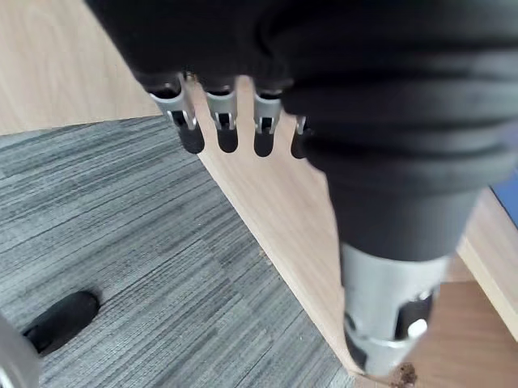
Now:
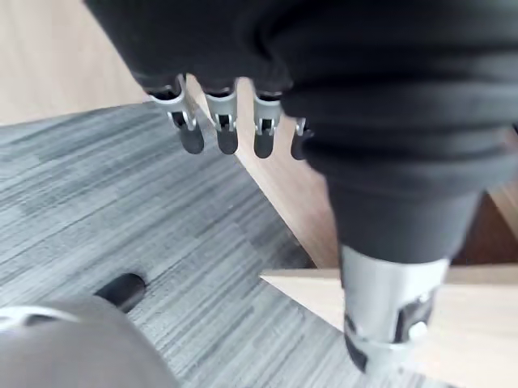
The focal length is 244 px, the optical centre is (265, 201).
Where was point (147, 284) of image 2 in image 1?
[102, 304]
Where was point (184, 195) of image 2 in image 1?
[150, 211]
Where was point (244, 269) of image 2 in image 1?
[209, 289]
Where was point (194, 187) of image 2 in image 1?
[162, 203]
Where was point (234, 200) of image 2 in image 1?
[203, 217]
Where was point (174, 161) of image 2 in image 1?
[143, 178]
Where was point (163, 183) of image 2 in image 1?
[129, 199]
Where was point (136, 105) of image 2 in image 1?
[111, 122]
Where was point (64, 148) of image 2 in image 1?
[29, 163]
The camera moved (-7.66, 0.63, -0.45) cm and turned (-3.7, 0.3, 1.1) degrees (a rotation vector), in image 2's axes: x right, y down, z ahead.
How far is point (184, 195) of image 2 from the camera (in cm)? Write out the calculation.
In image 1: (150, 211)
Lens distortion: small
With the camera's turn undone = (150, 211) rotated by (3.7, -0.3, -1.1) degrees = (149, 197)
Shift in x = 149 − 184 = -35 px
Pixels from centre = 149 − 265 = -116 px
Depth = (focal length × move right − pixels from centre × move ahead) ÷ shift = (244 × (-7.66) − (-116) × (-0.45)) ÷ (-35) = (-1869.04 − 52.2) ÷ (-35) = -1921.24 ÷ (-35) = 54.9 cm
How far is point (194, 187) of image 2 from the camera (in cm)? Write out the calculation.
In image 1: (162, 203)
Lens distortion: small
With the camera's turn undone = (162, 203) rotated by (3.7, -0.3, -1.1) degrees = (160, 189)
Shift in x = 160 − 194 = -34 px
Pixels from centre = 160 − 265 = -105 px
Depth = (focal length × move right − pixels from centre × move ahead) ÷ shift = (244 × (-7.66) − (-105) × (-0.45)) ÷ (-34) = (-1869.04 − 47.25) ÷ (-34) = -1916.29 ÷ (-34) = 56.4 cm
